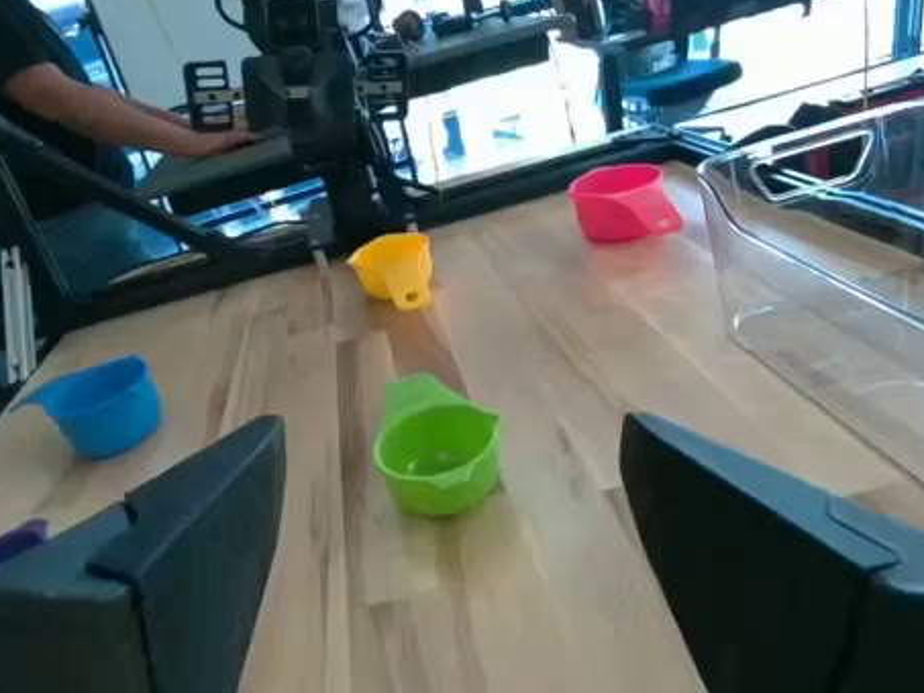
<question>Tell me whether the jaws would still fall short of the green cup once pushed 10 cm along their axis. (Y/N)</question>
<answer>Y.</answer>
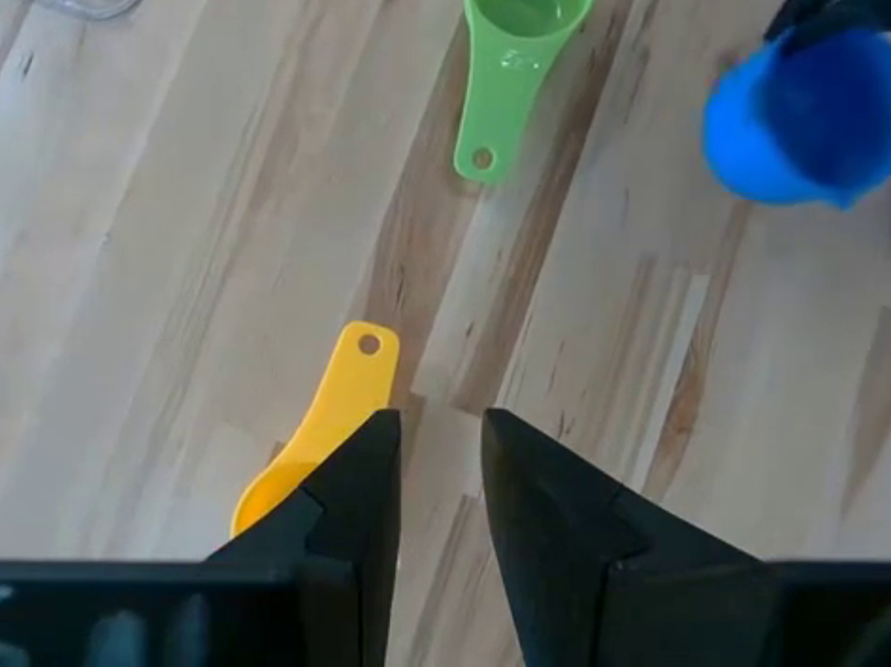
<question>Tell me whether the jaws would still fall short of the yellow measuring cup at (353, 394) once pushed 10 cm along their axis. (Y/N)</question>
<answer>Y.</answer>
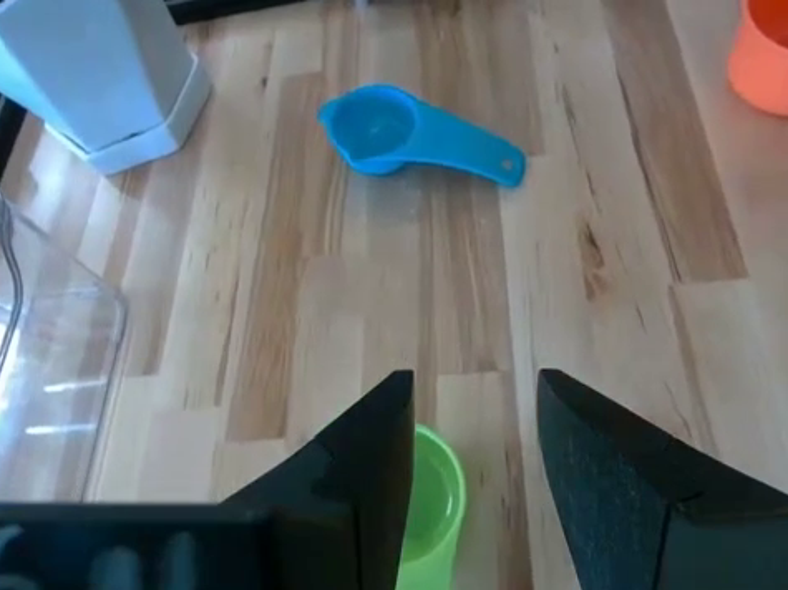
<question>Tell me whether the jaws would still fall short of the green cup at (435, 507) once pushed 6 cm along their axis. (Y/N)</question>
<answer>Y.</answer>
